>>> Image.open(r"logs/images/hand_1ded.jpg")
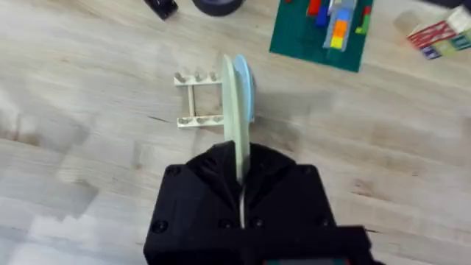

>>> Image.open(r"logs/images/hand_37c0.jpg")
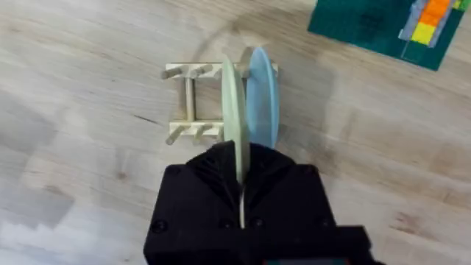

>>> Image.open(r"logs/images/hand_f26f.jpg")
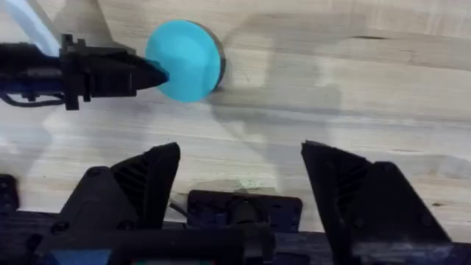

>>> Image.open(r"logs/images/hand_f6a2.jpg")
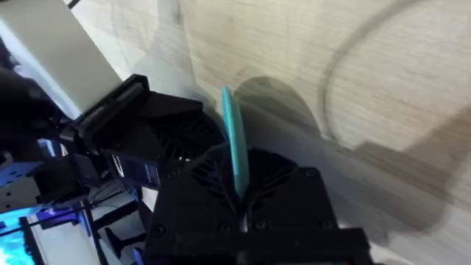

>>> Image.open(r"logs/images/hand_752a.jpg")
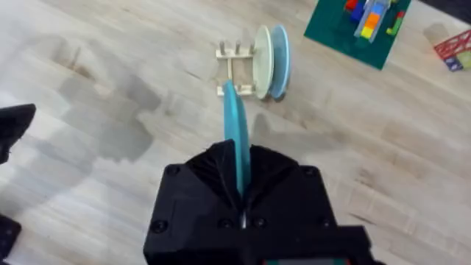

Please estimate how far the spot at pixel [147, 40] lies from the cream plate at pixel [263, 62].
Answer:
22.8 centimetres
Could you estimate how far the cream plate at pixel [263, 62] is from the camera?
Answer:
43.1 centimetres
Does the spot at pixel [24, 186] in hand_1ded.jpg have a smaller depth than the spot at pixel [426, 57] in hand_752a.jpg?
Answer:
Yes
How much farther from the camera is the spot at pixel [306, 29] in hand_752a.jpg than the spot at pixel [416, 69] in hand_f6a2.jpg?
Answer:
37.3 centimetres
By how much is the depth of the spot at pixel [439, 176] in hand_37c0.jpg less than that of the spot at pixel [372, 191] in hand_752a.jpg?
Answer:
14.8 centimetres
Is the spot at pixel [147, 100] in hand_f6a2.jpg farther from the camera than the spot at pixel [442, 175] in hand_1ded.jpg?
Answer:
No
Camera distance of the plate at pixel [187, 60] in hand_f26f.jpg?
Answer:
39.2 centimetres
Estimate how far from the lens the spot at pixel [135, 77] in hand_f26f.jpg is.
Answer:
33.3 centimetres
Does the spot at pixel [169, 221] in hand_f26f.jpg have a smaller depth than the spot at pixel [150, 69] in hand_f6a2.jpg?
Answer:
No
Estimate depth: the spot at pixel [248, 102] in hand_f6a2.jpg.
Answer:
22.5 centimetres
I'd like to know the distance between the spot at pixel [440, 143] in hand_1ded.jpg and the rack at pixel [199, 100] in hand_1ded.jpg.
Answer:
43.1 centimetres
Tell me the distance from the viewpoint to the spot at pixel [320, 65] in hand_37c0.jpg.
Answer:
31.4 centimetres
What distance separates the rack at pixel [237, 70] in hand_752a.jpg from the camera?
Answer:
50.1 centimetres
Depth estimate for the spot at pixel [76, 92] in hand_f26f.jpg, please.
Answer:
29.9 centimetres
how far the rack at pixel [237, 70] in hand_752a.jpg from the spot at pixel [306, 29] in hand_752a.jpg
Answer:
15.1 centimetres
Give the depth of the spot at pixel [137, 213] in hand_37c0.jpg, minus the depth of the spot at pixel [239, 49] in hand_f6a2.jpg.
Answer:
14.9 centimetres
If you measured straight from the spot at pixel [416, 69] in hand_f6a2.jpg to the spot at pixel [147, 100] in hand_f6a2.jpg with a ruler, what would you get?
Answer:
21.0 centimetres
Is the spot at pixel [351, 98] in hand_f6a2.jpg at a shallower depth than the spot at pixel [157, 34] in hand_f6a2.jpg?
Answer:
Yes
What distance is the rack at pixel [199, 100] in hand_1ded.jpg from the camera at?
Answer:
45.0 centimetres
